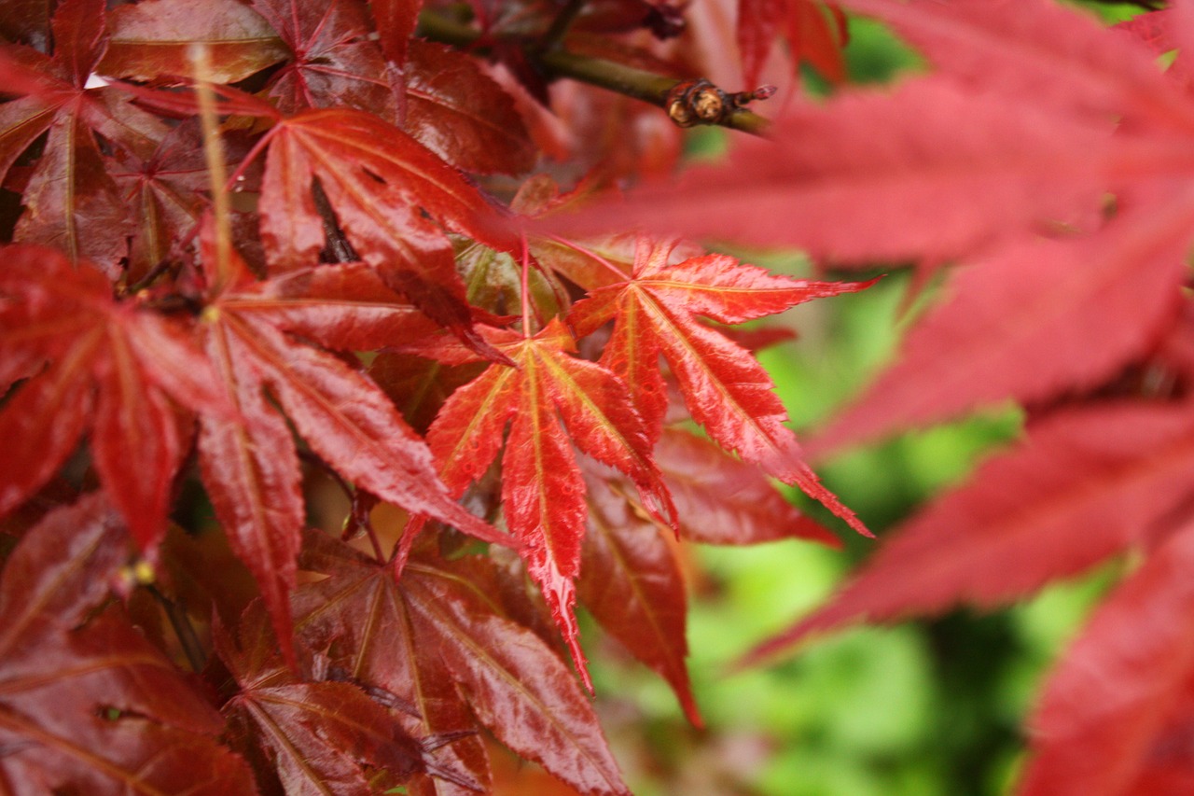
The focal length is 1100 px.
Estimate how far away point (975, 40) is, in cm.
11.5
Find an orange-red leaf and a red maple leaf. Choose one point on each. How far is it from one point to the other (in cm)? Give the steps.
Orange-red leaf: pixel (547, 452), depth ~ 16.4 cm
Red maple leaf: pixel (313, 410), depth ~ 14.4 cm
Gap across the image ~ 3.0 cm
Depth gap = 16.4 - 14.4 = 2.0 cm
Straight-line distance = sqrt(gap across the image**2 + depth gap**2) = sqrt(3.0**2 + 2.0**2) = 3.6 cm
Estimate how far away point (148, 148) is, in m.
0.175
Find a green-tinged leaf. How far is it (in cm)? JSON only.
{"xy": [374, 207], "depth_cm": 15.2}
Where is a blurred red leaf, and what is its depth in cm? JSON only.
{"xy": [464, 113], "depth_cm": 18.5}
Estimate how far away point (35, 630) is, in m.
0.142
